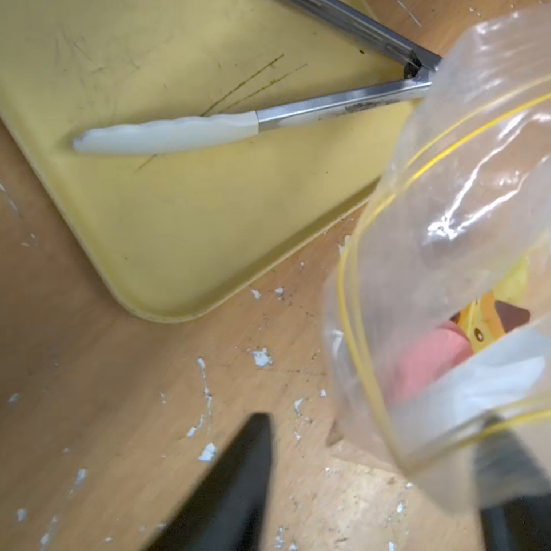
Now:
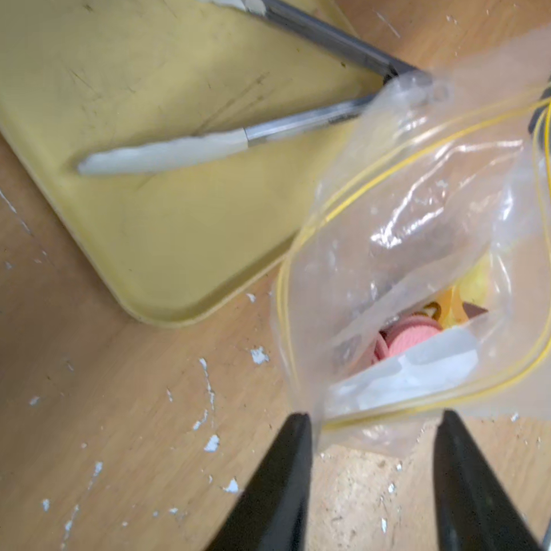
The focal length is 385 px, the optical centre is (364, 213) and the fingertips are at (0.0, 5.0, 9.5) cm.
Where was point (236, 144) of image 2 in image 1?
[247, 127]
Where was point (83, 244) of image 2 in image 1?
[75, 228]
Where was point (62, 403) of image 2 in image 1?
[44, 402]
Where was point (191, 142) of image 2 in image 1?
[199, 122]
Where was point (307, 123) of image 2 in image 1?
[324, 109]
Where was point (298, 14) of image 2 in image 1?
out of view
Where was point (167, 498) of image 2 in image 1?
[156, 512]
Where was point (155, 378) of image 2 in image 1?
[148, 378]
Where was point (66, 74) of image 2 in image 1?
[65, 44]
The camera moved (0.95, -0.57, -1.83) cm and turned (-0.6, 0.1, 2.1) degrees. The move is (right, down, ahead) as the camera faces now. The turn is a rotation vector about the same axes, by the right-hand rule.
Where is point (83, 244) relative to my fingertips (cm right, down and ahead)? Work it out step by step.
In image 1: (75, 228)
Lens distortion: small
With the camera's turn undone = (75, 228) rotated by (0.6, -0.1, -2.1) degrees = (75, 235)
Shift in y = 235 - 244 = -9 px, too small to triangulate
Depth by eye ≈ 21.3 cm
Right of the camera ≈ -15.7 cm
Down from the camera ≈ 1.6 cm
From the fingertips = (right, down, depth) - fingertips = (-15.7, 1.6, 21.3) - (0.0, 5.0, 9.5) = (-15.7, -3.4, 11.8) cm
Would the fingertips close on that exact spot? no
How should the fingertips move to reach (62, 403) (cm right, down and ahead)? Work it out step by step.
In image 1: (44, 402)
Lens distortion: small
With the camera's turn undone = (44, 402) rotated by (0.6, -0.1, -2.1) degrees = (52, 409)
Shift in x = 52 - 62 = -10 px
Pixels from centre = 52 - 364 = -312 px
Depth = (focal length · move right - pixels from centre · move ahead) / shift = (385 · 0.95 - (-312) · (-1.83)) / (-10) = (365.75 - 570.96) / (-10) = -205.21 / (-10) = 20.5 cm
Right of the camera ≈ -16.2 cm
Down from the camera ≈ 9.5 cm
From the fingertips = (right, down, depth) - fingertips = (-16.2, 9.5, 20.5) - (0.0, 5.0, 9.5) = (-16.2, 4.5, 11.0) cm
Would the fingertips close on that exact spot? no
